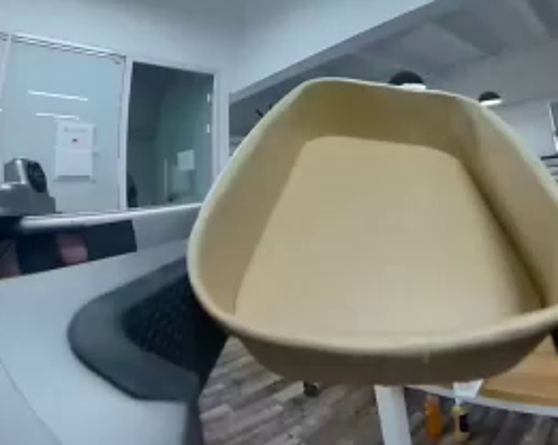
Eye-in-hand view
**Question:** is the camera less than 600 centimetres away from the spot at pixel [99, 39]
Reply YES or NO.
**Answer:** YES

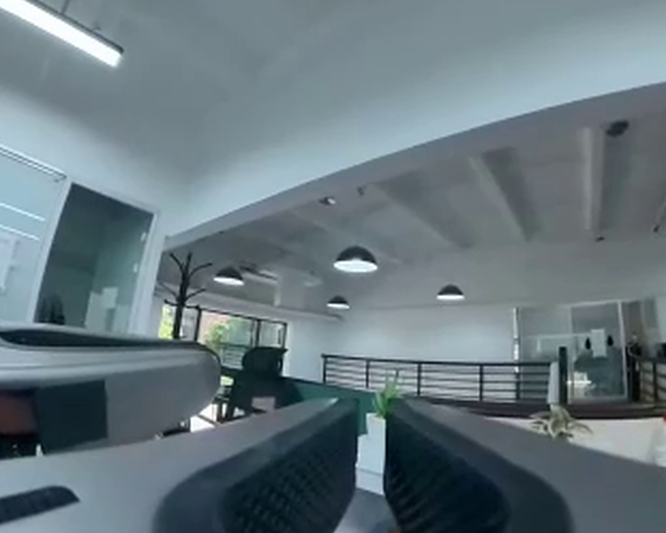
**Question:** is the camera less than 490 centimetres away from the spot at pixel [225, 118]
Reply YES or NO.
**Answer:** YES

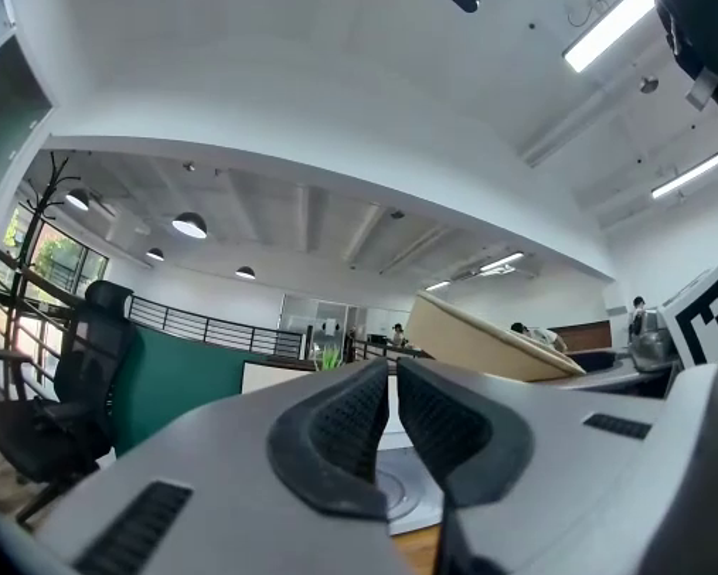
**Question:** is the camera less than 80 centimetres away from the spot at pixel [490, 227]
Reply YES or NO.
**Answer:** NO

